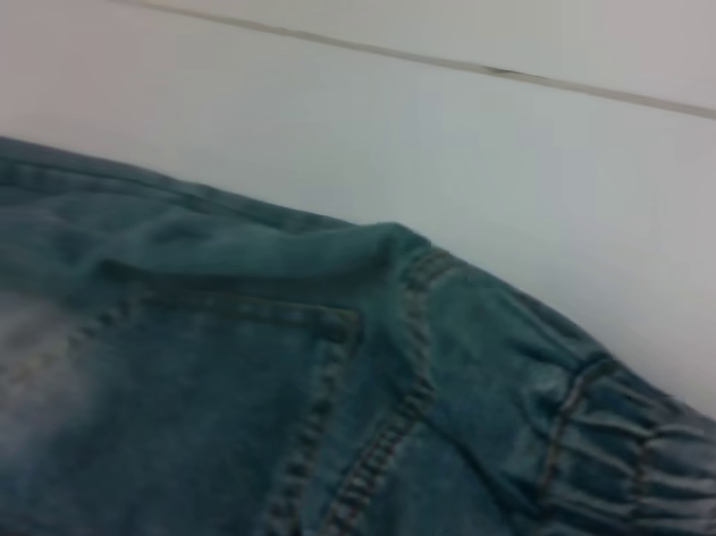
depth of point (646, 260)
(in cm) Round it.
approx. 26 cm
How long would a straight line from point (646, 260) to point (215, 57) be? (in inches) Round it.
approx. 10 in
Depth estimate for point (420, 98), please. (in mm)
approx. 328 mm
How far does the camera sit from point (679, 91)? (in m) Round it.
approx. 0.30 m
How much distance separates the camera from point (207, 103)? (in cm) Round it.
approx. 36 cm
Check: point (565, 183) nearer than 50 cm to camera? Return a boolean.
true
